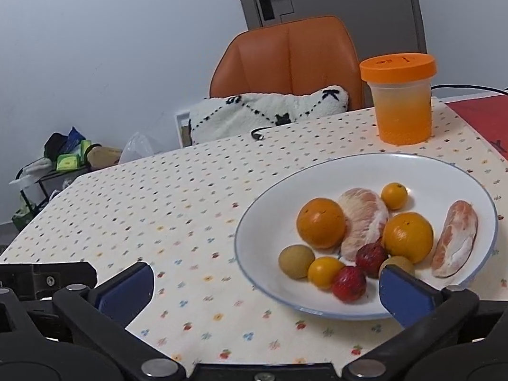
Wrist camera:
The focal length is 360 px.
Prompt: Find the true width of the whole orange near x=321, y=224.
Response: 3.9 centimeters

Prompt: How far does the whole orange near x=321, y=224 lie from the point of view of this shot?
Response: 27.3 centimeters

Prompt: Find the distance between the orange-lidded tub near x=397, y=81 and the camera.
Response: 38.9 centimeters

